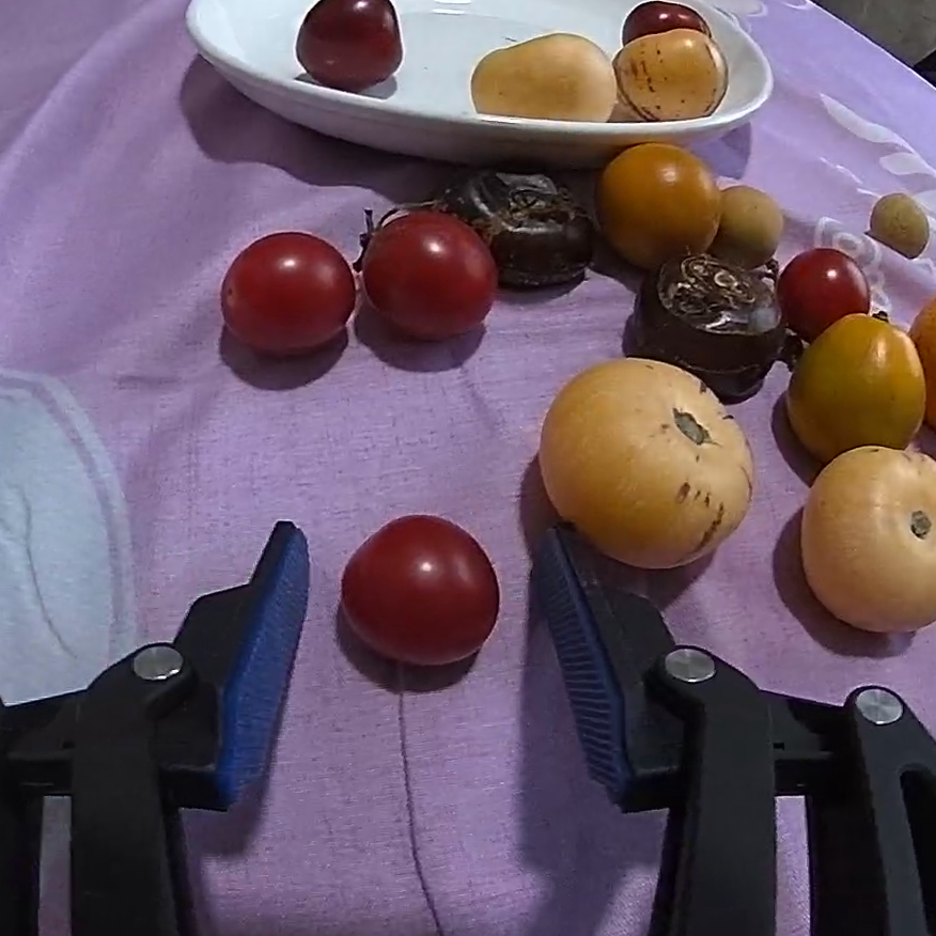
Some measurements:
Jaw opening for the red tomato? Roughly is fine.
1 in

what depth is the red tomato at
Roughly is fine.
4 in

